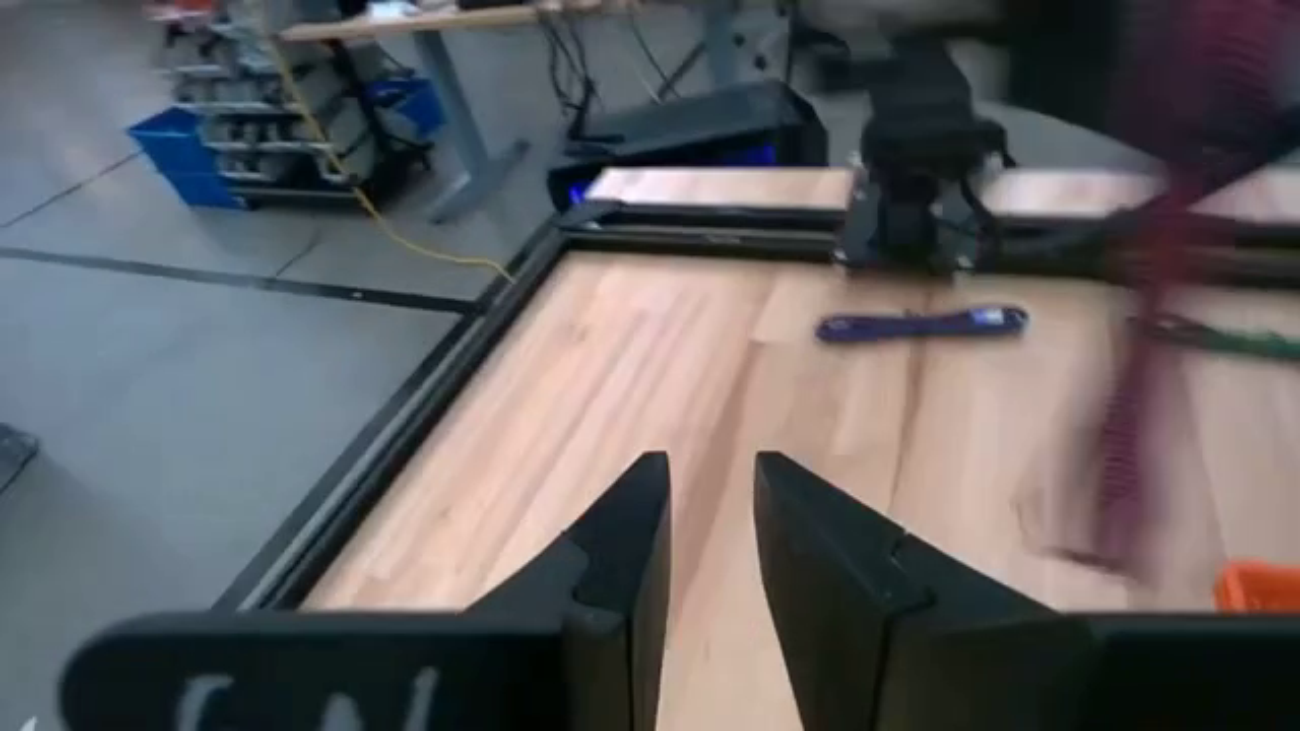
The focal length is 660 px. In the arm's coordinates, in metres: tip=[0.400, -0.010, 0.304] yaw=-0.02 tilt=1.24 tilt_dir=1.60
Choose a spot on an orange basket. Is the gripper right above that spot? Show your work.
Orange basket: at (1256, 587)
Where the gripper would land: below the image
Gap right in the image: about 0.241 m
Gap up in the image: about 0.104 m
Image right, in the arm's axes = (cos(yaw), sin(yaw)) = (cos(-0.02), sin(-0.02)) = (1.000, -0.020)
Image up, in the arm's axes = (-sin(yaw), cos(yaw)) = (0.020, 1.000)
Move = gap right * image right + gap up * image up = 0.241 * (1.000, -0.020) + 0.104 * (0.020, 1.000) = (0.243, 0.099) m
New position = tip + move = (0.400, -0.010) + (0.243, 0.099) = (0.643, 0.089) m
Length of the move = sqrt(0.243^2 + 0.099^2) = 0.262 m
Lined up (within 0.02 m)? 0.262 >= 0.02, so no
